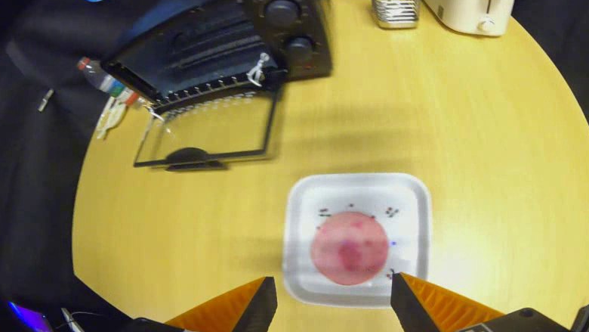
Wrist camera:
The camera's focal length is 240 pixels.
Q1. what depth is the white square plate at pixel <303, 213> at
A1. About 28.9 cm.

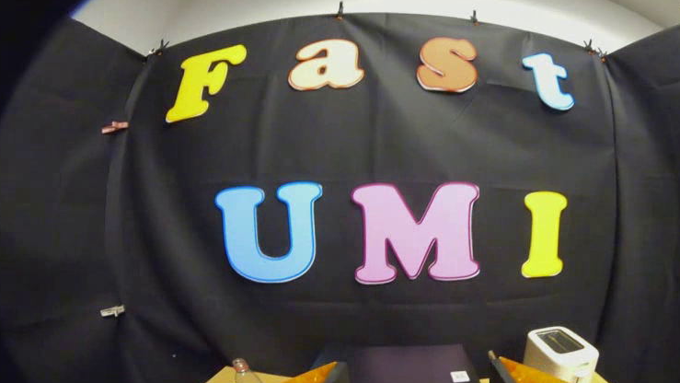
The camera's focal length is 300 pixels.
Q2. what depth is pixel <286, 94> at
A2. About 79.6 cm.

